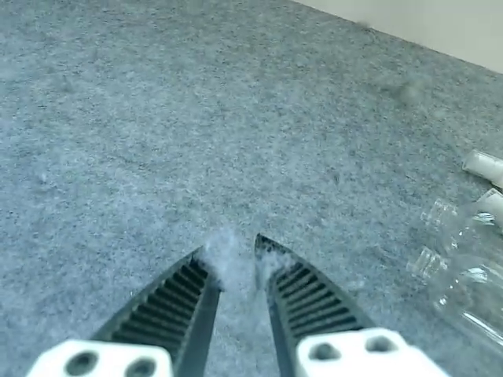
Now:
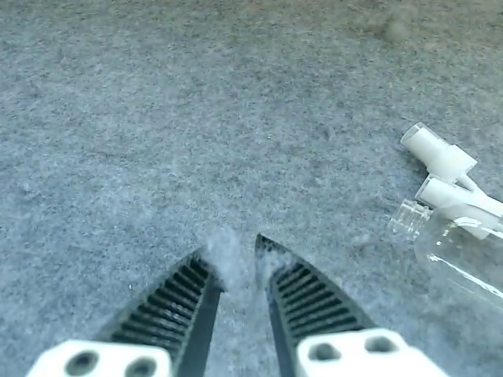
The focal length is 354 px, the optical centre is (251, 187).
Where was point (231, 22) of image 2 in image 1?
[261, 56]
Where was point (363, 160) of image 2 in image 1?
[367, 209]
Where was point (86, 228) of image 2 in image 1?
[96, 229]
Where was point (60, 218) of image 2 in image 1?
[72, 214]
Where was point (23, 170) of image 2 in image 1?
[42, 160]
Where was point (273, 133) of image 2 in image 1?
[287, 168]
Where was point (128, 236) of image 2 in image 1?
[136, 243]
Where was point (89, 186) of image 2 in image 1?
[106, 188]
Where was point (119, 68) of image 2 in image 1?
[149, 80]
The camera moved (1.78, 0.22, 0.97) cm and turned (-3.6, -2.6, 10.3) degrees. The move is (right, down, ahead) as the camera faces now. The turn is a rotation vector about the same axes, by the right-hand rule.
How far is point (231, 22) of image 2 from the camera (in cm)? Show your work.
Same point in image 1: (261, 56)
Lens distortion: small
With the camera's turn undone = (261, 56) rotated by (3.6, 2.6, -10.3) degrees = (251, 29)
Parallax in x = 251 - 231 = 20 px
Pixels from centre = 251 - 251 = 0 px
Depth = (focal length · move right - pixels from centre · move ahead) / parallax = (354 · 1.78 - 0 · 0.97) / 20 = (630.12 - 0) / 20 = 630.12 / 20 = 31.5 cm
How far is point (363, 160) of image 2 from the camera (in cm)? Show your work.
Same point in image 1: (367, 209)
Lens distortion: small
With the camera's turn undone = (367, 209) rotated by (3.6, 2.6, -10.3) degrees = (385, 164)
Parallax in x = 385 - 363 = 22 px
Pixels from centre = 385 - 251 = 134 px
Depth = (focal length · move right - pixels from centre · move ahead) / parallax = (354 · 1.78 - 134 · 0.97) / 22 = (630.12 - 129.98) / 22 = 500.14 / 22 = 22.7 cm
